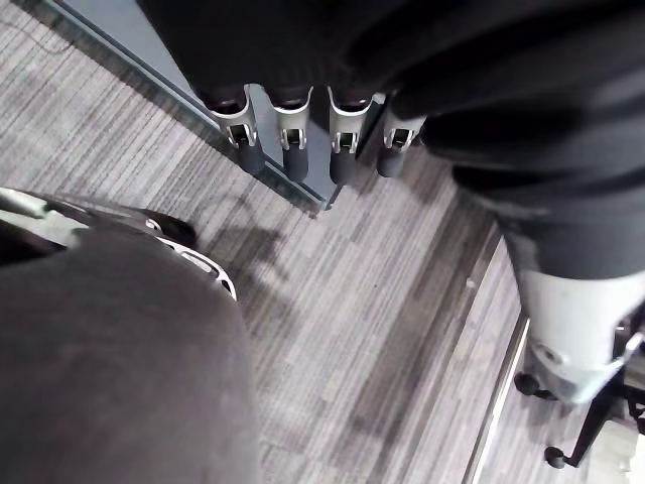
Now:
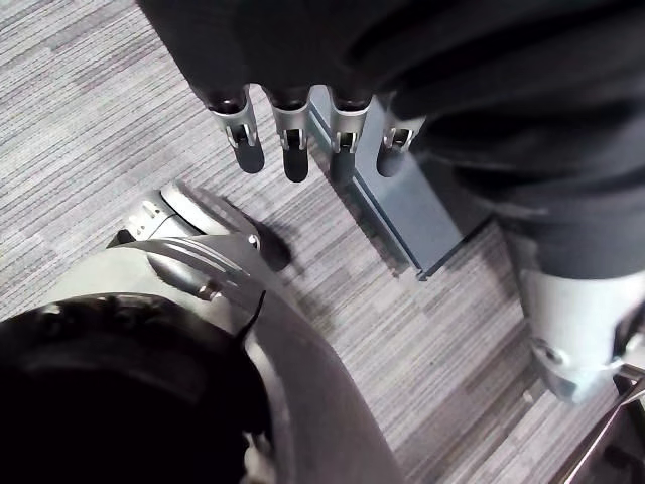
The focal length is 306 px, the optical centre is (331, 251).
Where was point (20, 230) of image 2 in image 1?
out of view
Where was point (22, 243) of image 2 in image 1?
out of view
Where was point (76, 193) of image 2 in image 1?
out of view
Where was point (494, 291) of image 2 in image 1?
[410, 201]
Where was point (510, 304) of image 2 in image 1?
[428, 207]
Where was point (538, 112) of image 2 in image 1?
on the gripper
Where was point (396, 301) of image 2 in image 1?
[322, 241]
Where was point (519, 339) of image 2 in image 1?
[446, 235]
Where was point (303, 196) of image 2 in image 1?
[184, 166]
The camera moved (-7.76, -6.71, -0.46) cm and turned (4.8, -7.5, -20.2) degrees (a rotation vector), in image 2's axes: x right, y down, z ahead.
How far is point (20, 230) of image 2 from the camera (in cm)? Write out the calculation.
Same point in image 1: out of view, so can't triangulate
Estimated depth ≈ 48.5 cm
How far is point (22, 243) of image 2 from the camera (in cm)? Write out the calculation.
Same point in image 1: out of view, so can't triangulate
Estimated depth ≈ 48.6 cm
